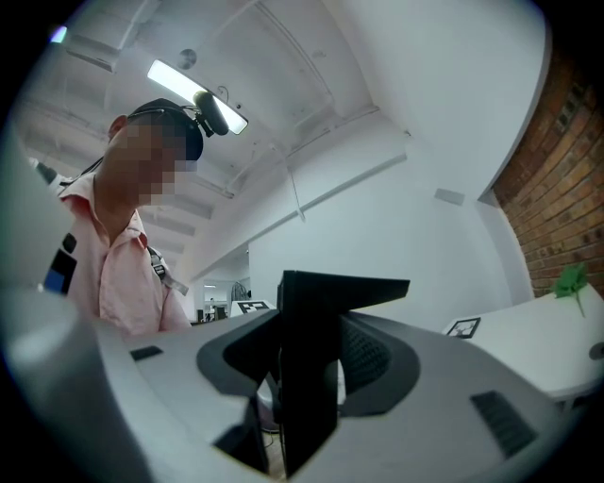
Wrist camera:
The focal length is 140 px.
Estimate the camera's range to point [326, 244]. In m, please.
1.36 m
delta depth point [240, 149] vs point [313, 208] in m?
0.42 m
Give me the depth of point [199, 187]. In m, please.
2.47 m
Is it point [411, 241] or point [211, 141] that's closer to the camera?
point [411, 241]
